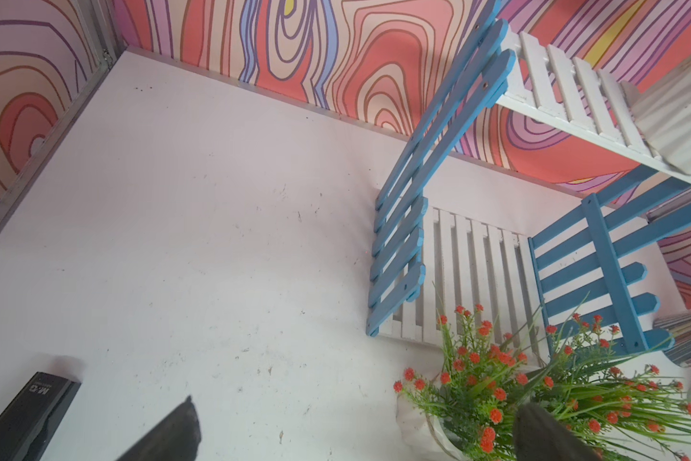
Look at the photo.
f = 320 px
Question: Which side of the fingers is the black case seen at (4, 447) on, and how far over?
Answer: 27.0 centimetres to the left.

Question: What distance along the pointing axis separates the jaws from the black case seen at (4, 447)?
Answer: Around 9.0 centimetres.

